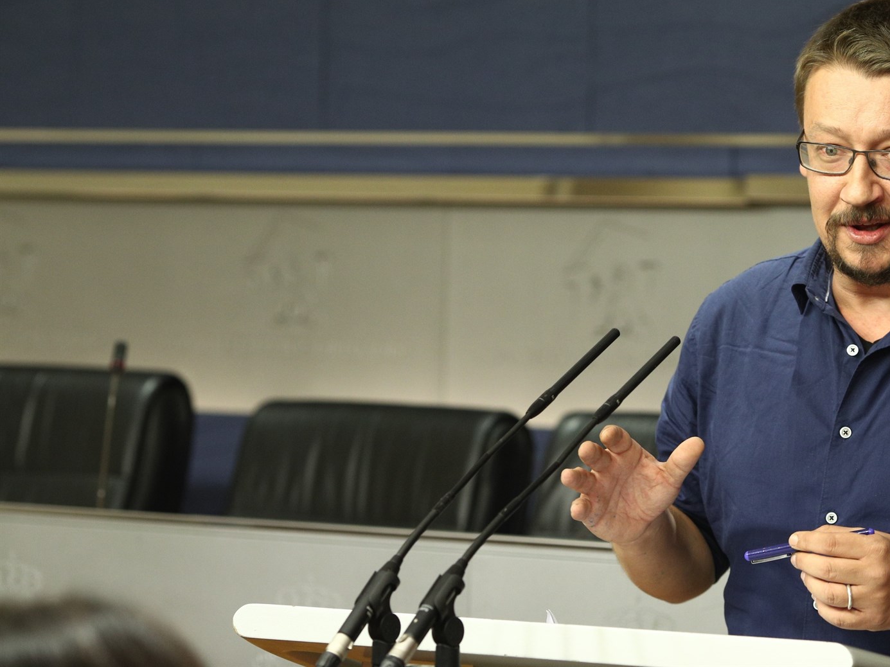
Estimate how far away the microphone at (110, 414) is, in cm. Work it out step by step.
Opposite edges: (121, 339), (98, 508)
Actual span across the line of sight ≈ 22.8 cm
Span in pixels = √((121 - 98)² + (508 - 339)²) = 171 px
Focal length ≈ 4930 px
Distance from the camera = focal length × actual span / span in pixels = 4930 × 22.8 / 171 = 657.3 cm
